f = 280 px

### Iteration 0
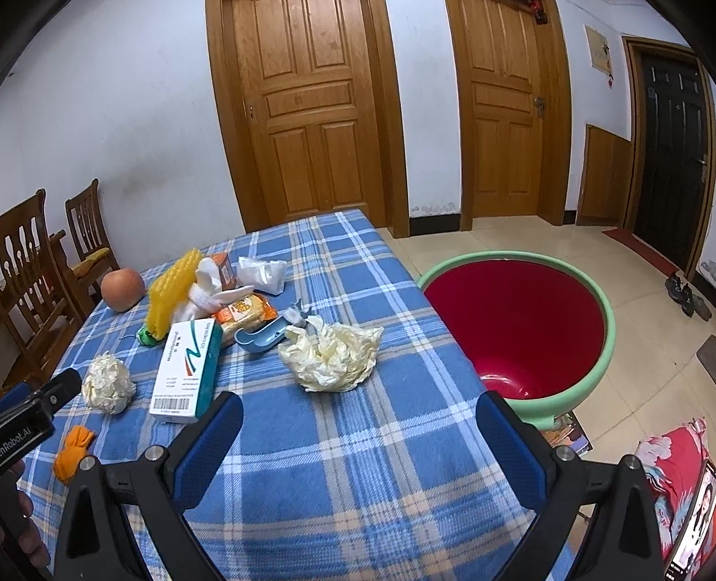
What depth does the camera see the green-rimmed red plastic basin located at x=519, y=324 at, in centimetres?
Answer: 39.5
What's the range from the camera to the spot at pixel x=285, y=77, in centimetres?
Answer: 131.2
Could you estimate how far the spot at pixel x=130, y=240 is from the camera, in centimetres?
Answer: 142.6

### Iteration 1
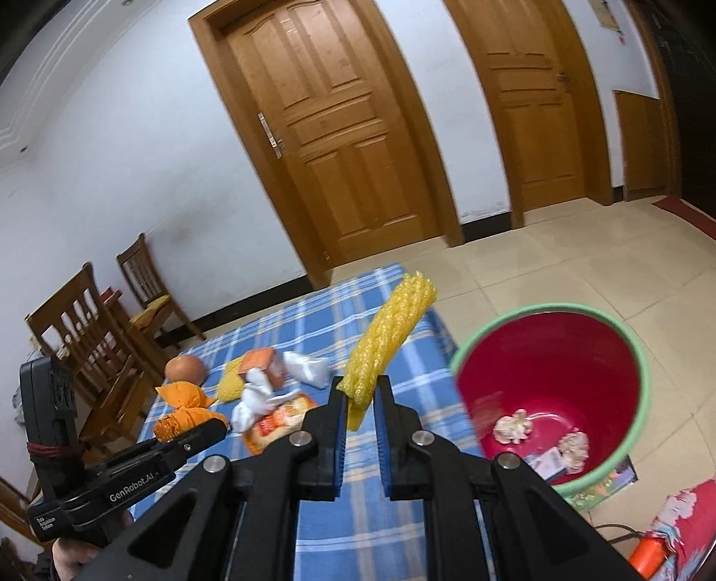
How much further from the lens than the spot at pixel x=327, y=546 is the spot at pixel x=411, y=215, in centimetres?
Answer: 162.1

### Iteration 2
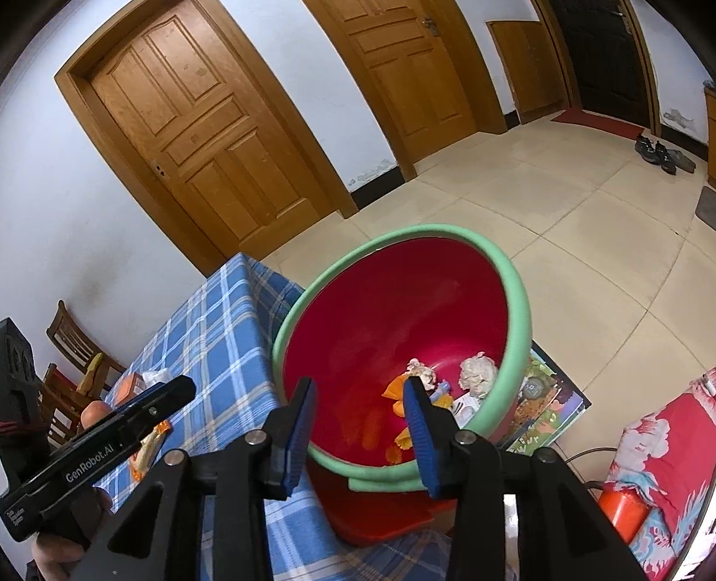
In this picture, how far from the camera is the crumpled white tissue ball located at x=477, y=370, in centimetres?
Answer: 36.1
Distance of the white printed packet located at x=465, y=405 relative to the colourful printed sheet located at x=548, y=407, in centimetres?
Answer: 13.4
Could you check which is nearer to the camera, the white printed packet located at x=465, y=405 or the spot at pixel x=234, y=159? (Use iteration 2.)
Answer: white printed packet located at x=465, y=405
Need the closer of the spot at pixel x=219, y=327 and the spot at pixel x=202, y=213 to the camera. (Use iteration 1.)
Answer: spot at pixel x=202, y=213
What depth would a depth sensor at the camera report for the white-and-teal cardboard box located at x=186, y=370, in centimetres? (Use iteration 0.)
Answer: 18.3
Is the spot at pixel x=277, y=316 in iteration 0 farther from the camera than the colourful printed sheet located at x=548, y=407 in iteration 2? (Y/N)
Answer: N
